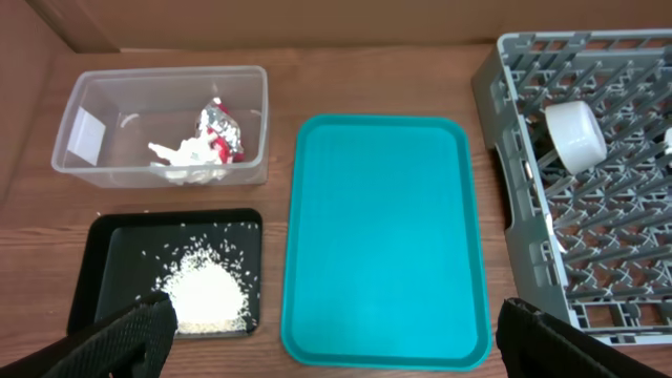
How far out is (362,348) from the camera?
1.628 feet

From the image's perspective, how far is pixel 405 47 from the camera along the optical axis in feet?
2.324

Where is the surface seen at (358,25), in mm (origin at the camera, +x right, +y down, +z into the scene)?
(42, -323, 667)

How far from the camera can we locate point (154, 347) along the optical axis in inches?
3.36

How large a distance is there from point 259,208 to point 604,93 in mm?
653

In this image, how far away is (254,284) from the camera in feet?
1.738

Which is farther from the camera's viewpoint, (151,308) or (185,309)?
(185,309)

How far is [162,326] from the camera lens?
0.090 m

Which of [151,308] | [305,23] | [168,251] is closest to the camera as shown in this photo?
[151,308]

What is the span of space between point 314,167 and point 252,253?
0.589 ft

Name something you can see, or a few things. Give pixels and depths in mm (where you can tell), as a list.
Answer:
- white napkin [184,159]: 546 mm
- black tray [89,274]: 514 mm
- clear tub [84,116]

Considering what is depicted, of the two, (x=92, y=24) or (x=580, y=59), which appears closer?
(x=580, y=59)

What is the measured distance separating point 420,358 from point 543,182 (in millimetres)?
358

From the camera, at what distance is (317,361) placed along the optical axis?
48.0 cm

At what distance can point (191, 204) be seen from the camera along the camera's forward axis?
58.0 cm

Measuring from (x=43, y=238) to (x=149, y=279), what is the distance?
0.668ft

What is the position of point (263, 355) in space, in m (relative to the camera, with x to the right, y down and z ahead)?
(-0.108, 0.240, 0.495)

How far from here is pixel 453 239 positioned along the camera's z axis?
0.554 m
